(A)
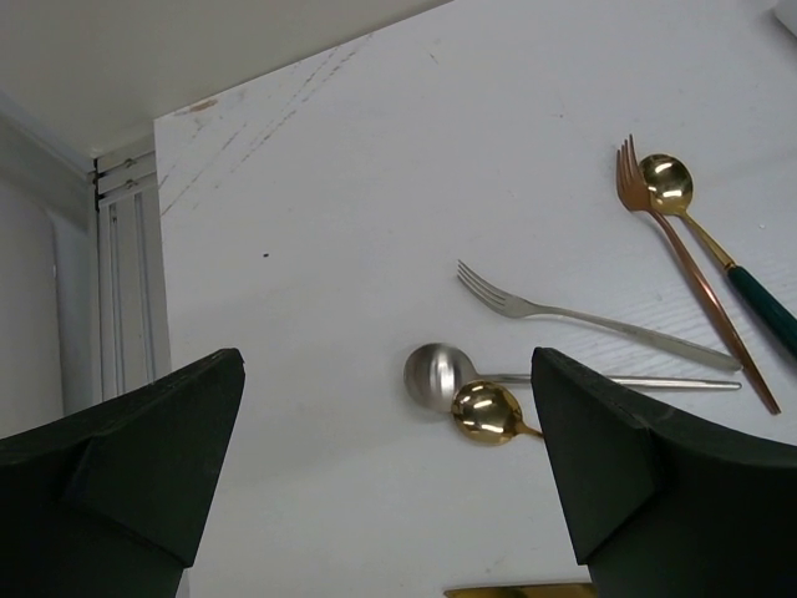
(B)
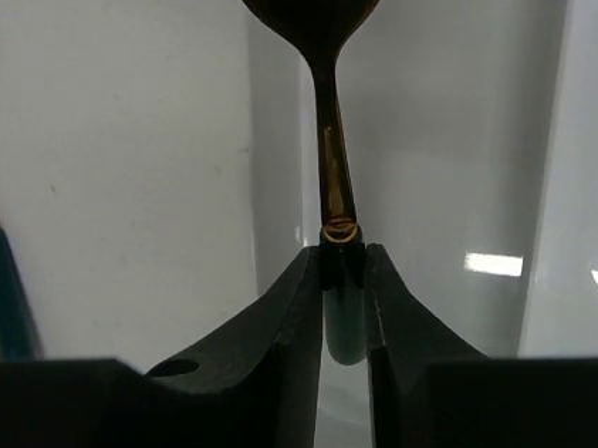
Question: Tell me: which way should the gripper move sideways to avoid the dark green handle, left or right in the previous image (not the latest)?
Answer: left

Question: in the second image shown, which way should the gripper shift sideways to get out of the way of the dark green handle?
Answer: right

